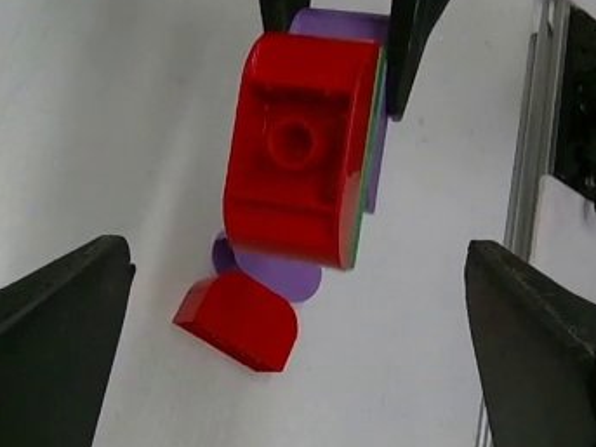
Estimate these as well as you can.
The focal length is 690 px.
When rendering a z-buffer whose values increase with distance from the camera, which has the smaller value, the purple block at column 294, row 279 or the red block at column 306, row 91? Answer: The red block.
Dragging both straight at the camera, does the red block at column 306, row 91 reach it before the purple block at column 294, row 279? Answer: Yes.
